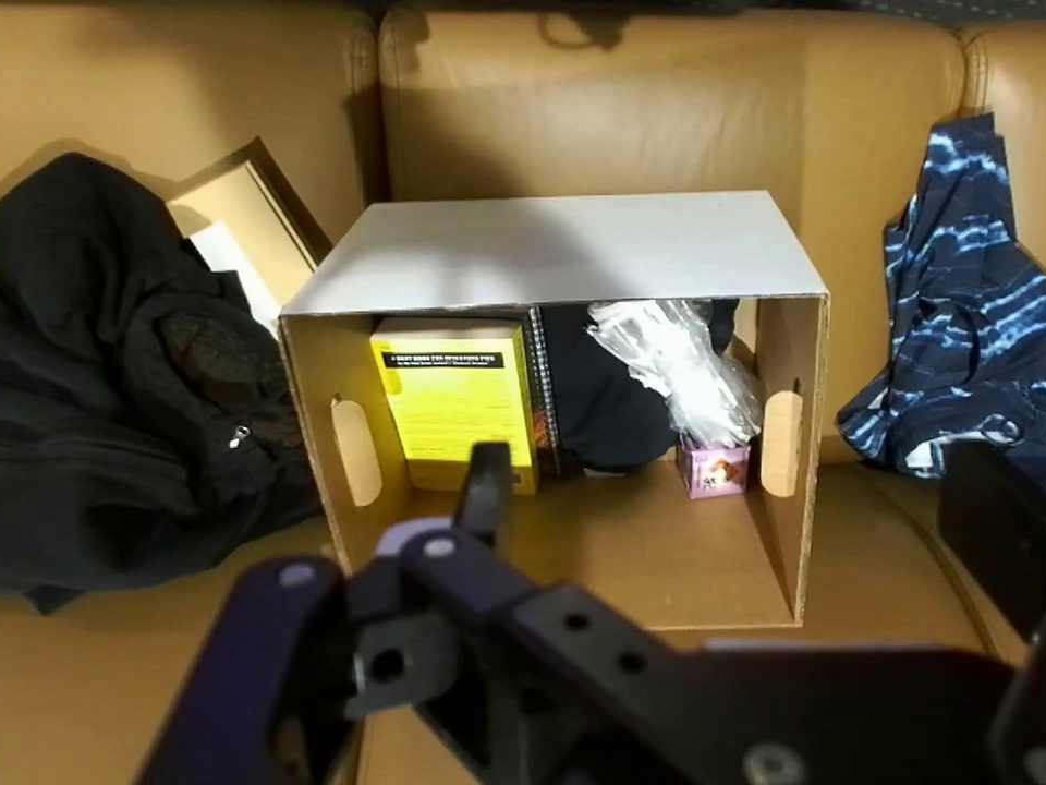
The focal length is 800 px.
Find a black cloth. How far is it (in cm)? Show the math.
Position in the image: (100, 414)
Endpoints: (13, 188), (123, 589)
Size in the image = √((123 - 13)² + (589 - 188)²) = 416 px
Actual size ≈ 36.5 cm
Distance = focal length · actual size / size in the image = 800 · 36.5 / 416 = 70.2 cm
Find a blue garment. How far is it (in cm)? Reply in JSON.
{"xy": [1004, 349], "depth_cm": 84.1}
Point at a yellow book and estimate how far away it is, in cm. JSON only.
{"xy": [453, 414], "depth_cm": 80.0}
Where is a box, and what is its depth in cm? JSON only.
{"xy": [547, 251], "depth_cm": 66.0}
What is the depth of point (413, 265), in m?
0.637
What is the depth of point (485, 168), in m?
0.782
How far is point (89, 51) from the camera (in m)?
0.718
